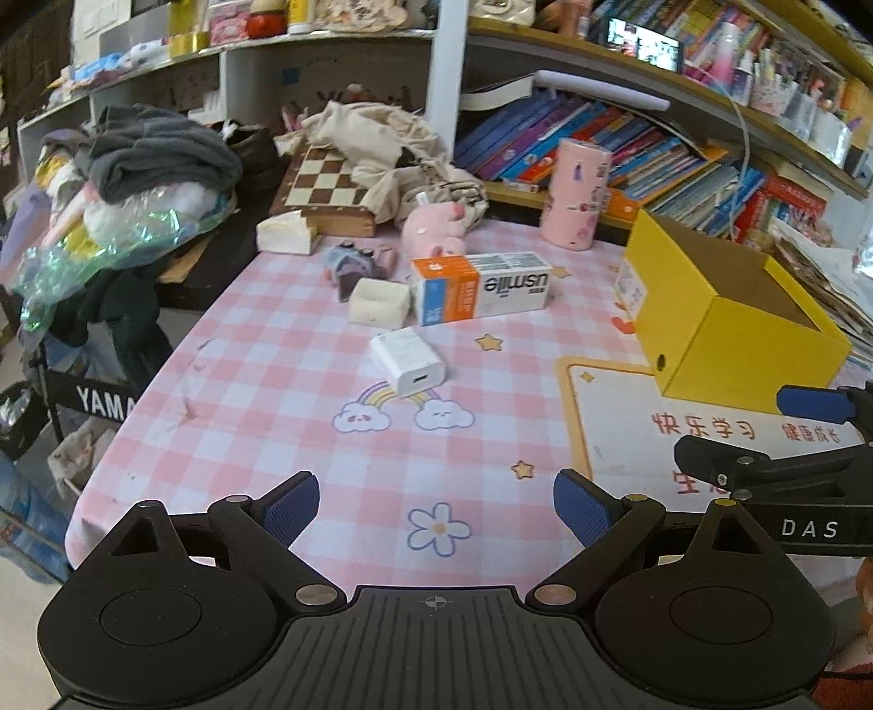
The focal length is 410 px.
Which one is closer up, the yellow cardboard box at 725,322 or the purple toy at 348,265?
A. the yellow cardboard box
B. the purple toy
A.
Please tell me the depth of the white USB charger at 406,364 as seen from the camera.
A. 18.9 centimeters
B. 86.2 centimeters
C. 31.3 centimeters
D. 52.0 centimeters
C.
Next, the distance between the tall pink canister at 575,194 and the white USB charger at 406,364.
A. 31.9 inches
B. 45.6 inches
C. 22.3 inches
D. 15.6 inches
D.
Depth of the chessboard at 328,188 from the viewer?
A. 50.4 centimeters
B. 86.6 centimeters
A.
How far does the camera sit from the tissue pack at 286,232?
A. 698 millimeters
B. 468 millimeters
B.
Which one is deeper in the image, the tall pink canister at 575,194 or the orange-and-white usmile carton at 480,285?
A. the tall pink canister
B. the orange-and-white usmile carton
A.
